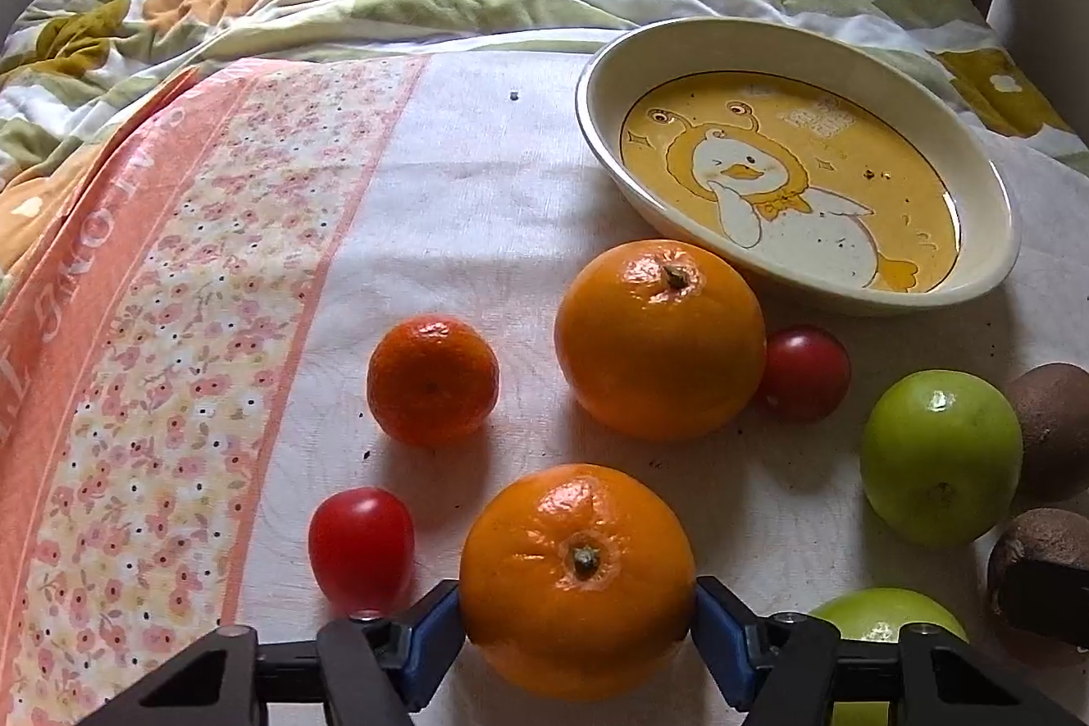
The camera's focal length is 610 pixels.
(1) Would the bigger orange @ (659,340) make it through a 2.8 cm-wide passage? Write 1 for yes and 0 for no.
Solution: 0
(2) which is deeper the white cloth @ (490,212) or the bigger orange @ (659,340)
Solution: The white cloth.
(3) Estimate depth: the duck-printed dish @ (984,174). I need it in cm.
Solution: 21.7 cm.
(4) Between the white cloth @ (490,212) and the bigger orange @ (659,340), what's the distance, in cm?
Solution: 11.5 cm.
